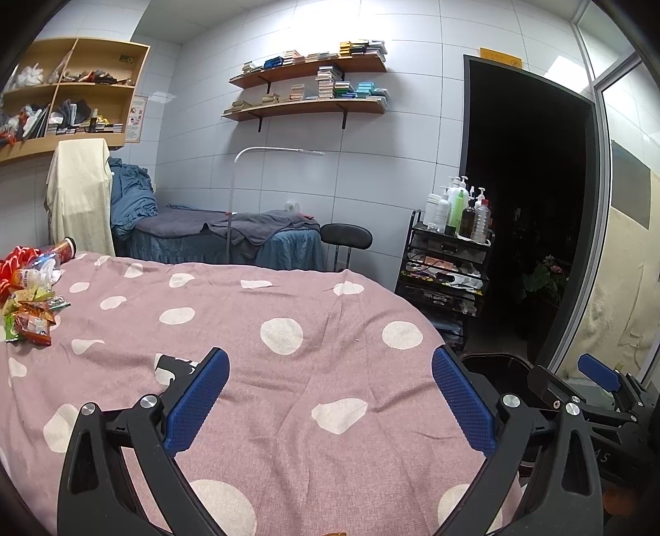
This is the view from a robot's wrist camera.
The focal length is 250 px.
Comparing how far pixel [256, 184] and pixel [362, 178] are from the camera, the nearer is pixel [362, 178].
The distance separating pixel [438, 291] and pixel [430, 409] is roughly 67 cm.
Looking at pixel [265, 161] and pixel [460, 306], the one further back is pixel [265, 161].
Of pixel [377, 272] and pixel [430, 409], the camera is farther from pixel [377, 272].
